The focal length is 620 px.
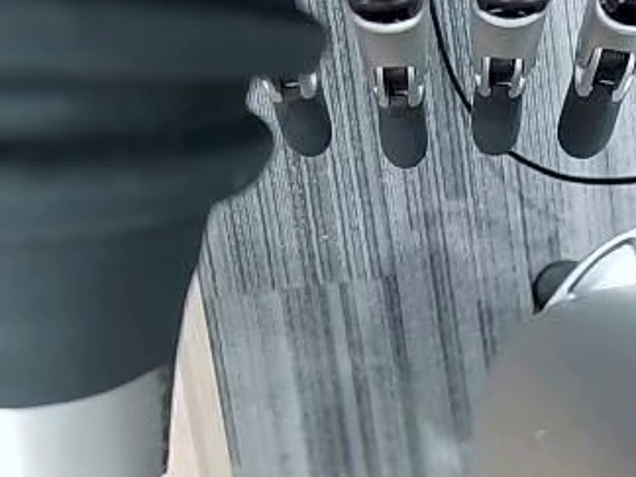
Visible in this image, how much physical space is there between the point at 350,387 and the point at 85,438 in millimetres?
586

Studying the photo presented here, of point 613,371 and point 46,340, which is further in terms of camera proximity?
point 613,371

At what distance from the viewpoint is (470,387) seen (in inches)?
23.90

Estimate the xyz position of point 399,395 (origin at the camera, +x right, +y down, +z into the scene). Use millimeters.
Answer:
(84, 162, 624)

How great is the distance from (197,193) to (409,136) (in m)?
0.133

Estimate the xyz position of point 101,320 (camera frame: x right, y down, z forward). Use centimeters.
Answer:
(-2.2, 0.8, 6.4)

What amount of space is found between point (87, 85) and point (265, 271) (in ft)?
1.993

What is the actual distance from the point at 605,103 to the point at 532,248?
1.537ft

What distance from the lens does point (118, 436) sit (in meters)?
0.071

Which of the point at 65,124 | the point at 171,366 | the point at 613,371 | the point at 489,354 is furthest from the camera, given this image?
the point at 489,354

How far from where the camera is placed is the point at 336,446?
25.17 inches

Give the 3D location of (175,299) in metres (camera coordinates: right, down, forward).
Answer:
(-0.017, 0.007, 0.074)

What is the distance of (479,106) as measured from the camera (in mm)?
178

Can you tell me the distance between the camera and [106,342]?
66mm

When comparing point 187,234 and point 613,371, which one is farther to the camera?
point 613,371

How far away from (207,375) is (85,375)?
601 millimetres

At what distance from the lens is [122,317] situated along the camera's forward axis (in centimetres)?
6.7

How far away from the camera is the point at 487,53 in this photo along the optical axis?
0.158m

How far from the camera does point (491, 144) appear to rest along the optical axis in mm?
193

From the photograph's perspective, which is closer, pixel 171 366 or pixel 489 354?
pixel 171 366

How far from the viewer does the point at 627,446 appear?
13.6 centimetres

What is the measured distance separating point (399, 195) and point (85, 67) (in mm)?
581

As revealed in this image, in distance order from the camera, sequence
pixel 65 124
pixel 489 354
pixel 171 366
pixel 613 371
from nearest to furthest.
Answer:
pixel 65 124, pixel 171 366, pixel 613 371, pixel 489 354
